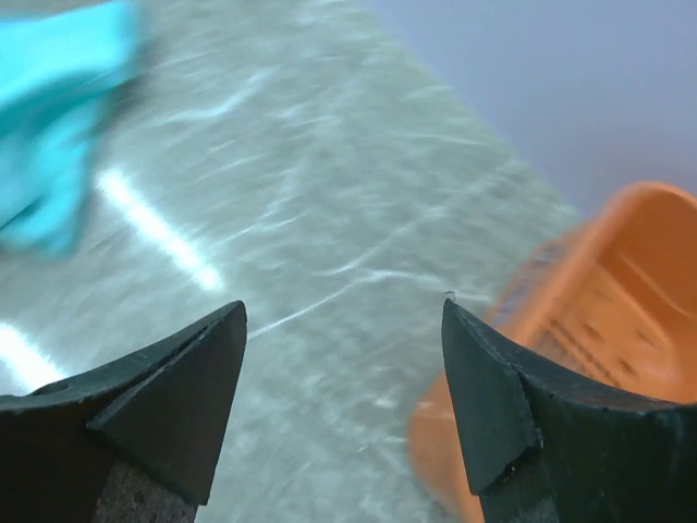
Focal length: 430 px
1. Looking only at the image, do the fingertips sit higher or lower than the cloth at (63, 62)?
lower
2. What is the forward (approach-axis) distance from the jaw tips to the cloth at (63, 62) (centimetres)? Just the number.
32
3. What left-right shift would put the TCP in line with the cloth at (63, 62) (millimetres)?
left 275
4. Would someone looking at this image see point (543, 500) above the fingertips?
no
